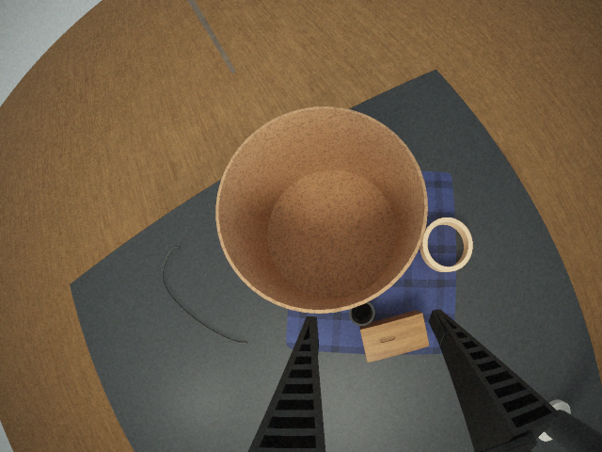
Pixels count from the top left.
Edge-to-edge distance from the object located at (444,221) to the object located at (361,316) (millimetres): 119
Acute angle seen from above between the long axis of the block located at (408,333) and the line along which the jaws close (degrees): 12
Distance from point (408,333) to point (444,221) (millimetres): 195
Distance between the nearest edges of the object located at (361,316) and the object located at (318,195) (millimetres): 5
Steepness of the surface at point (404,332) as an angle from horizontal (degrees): 0
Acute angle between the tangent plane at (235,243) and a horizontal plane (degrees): 90
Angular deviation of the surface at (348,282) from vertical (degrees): 90
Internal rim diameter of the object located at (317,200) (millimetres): 233
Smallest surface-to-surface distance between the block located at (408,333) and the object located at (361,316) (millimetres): 6
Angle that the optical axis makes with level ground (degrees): 75
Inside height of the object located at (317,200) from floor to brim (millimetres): 200
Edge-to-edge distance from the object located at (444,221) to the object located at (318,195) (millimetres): 38
